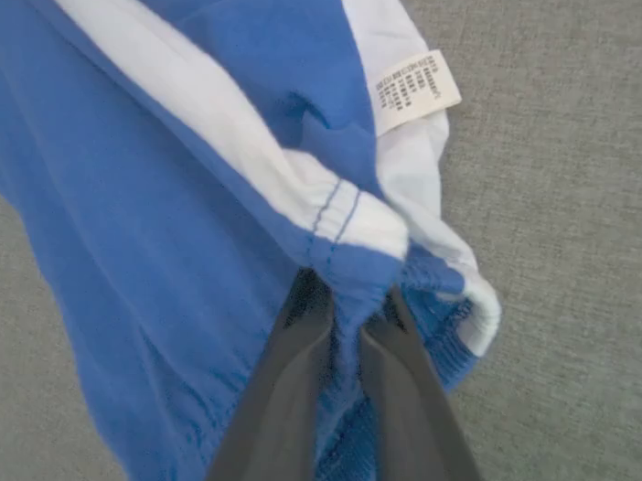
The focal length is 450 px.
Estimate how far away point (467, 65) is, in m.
0.150
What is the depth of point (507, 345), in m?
0.127
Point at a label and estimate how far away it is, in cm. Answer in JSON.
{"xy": [416, 90], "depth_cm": 14.5}
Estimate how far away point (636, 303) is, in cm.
11.6
